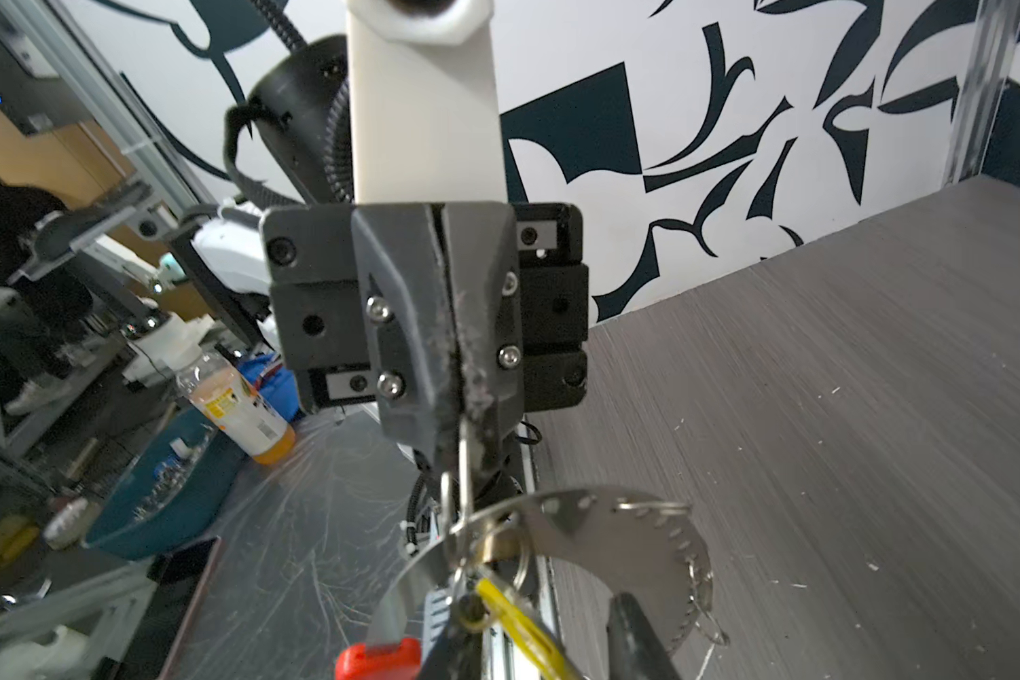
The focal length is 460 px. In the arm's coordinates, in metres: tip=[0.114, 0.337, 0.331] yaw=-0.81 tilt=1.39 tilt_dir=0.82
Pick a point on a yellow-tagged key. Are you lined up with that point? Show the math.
Yellow-tagged key: at (525, 631)
Where the gripper would land if lowered vertically: below the image
Error right in the image ≈ -0.003 m
Error up in the image ≈ -0.004 m
Image right, in the arm's axes = (cos(yaw), sin(yaw)) = (cos(-0.81), sin(-0.81)) = (0.689, -0.724)
Image up, in the arm's axes = (-sin(yaw), cos(yaw)) = (0.724, 0.689)
Move = error right × image right + error up × image up = -0.003 × (0.689, -0.724) + (-0.004) × (0.724, 0.689) = (-0.005, -0.001) m
Target = tip + move = (0.114, 0.337) + (-0.005, -0.001) = (0.109, 0.336) m
Distance to move = √((-0.005)² + (-0.001)²) = 0.005 m
Lined up (within 0.02 m)? 0.005 < 0.02, so yes
